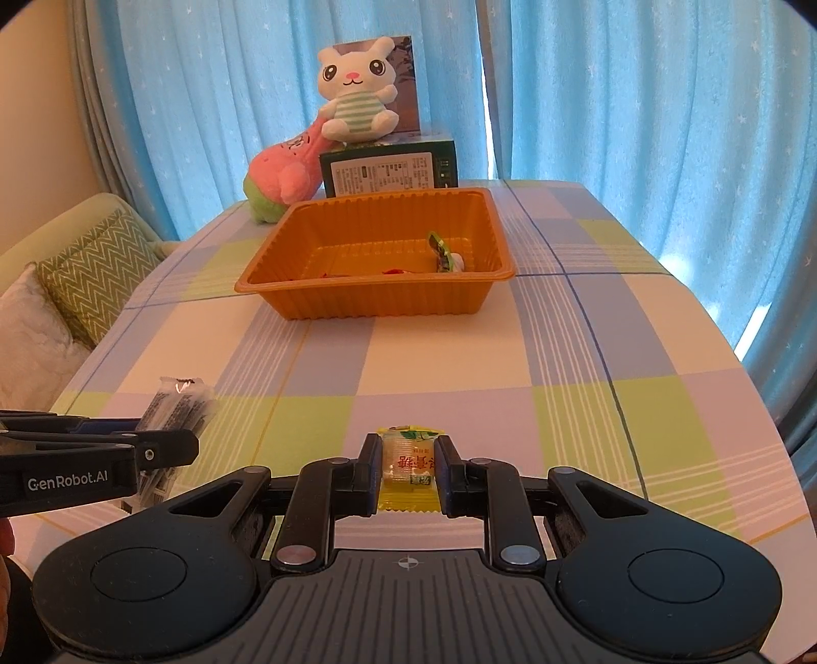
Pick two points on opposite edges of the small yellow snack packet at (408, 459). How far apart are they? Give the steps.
Physical size ≈ 3.1 cm
Edge pixels: (406, 511), (410, 426)
Size in pixels = √((410 - 406)² + (511 - 426)²) = 85 px
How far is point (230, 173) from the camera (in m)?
1.006
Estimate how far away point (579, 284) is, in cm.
40.8
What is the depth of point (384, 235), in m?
0.500
